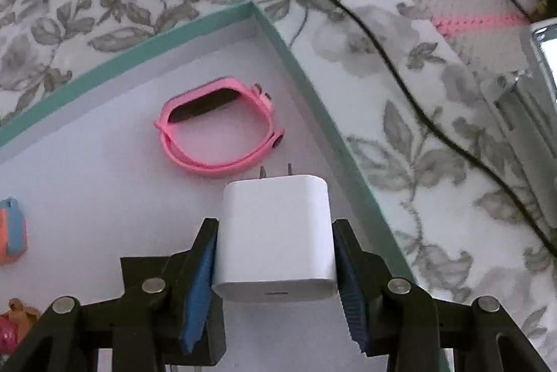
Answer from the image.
How far into the scene is the pink wristband at (220, 92), counting from the camera? -> It's 16.4 cm away.
Wider than 7.7 cm? I mean the white charger at (276, 241). -> no
Judging by the image, how wide do you think the pink wristband at (220, 92) is? -> Looks like 6.1 cm.
How far does the camera sit from the white charger at (276, 241)? -> Estimated at 9.9 cm.
